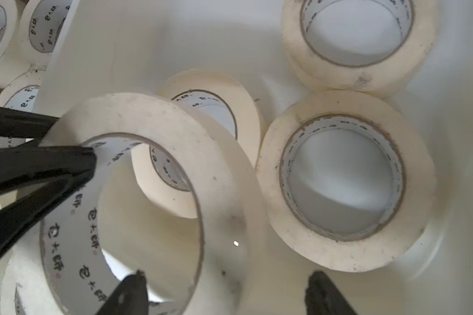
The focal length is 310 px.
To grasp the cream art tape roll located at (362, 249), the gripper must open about eleven centimetres.
